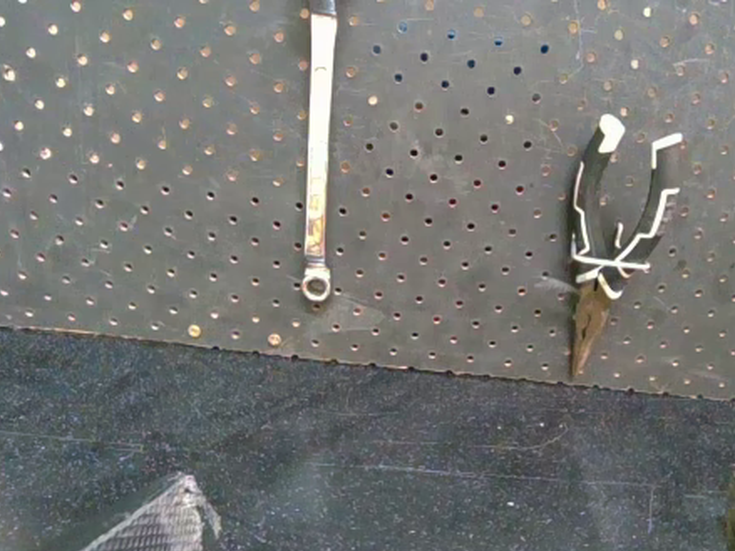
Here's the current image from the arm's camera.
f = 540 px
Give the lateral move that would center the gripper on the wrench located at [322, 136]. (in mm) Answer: Just about 89 mm to the left.
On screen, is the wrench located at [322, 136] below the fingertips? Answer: No.
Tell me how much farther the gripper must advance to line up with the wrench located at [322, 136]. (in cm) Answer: About 24.6 cm along the axis.
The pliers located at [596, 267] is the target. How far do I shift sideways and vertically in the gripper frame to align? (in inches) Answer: It's 3.0 in to the right and 2.1 in down in the gripper's frame.
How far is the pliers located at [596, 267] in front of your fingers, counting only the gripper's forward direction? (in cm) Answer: The pliers located at [596, 267] is 24.1 cm ahead.
